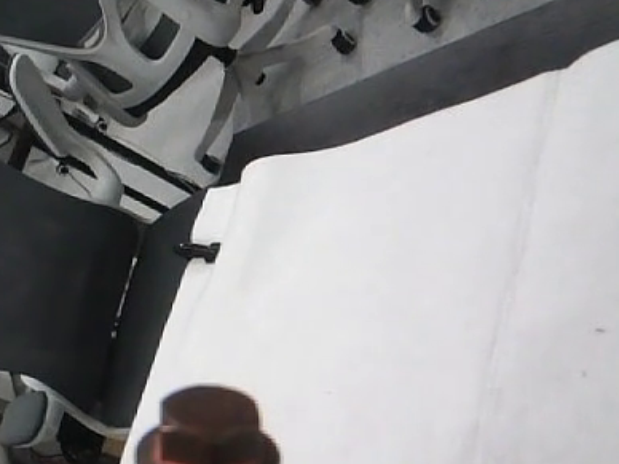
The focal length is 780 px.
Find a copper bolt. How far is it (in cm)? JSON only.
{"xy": [209, 450], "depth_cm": 10.1}
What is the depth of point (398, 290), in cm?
53.7
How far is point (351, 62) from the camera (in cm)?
211.1
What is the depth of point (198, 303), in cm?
74.9
